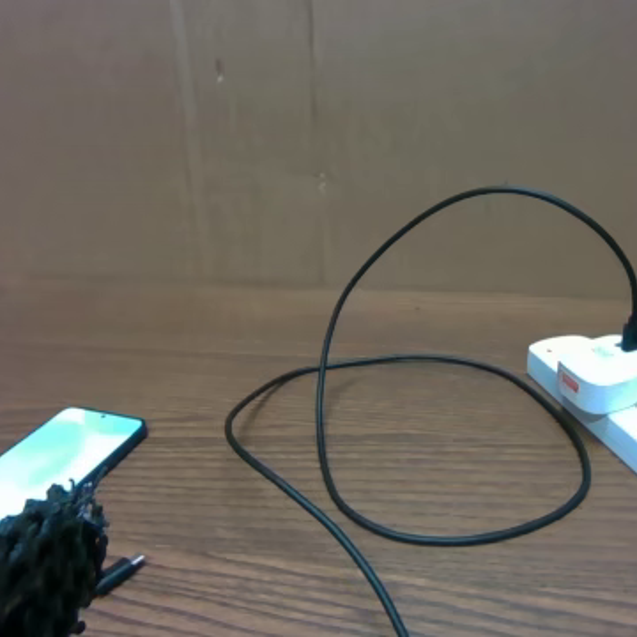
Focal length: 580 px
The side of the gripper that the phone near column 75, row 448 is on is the left.
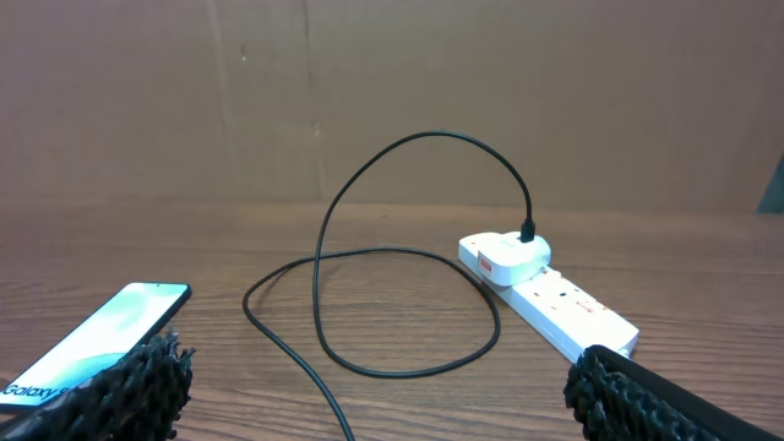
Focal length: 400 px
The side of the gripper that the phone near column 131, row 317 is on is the left.
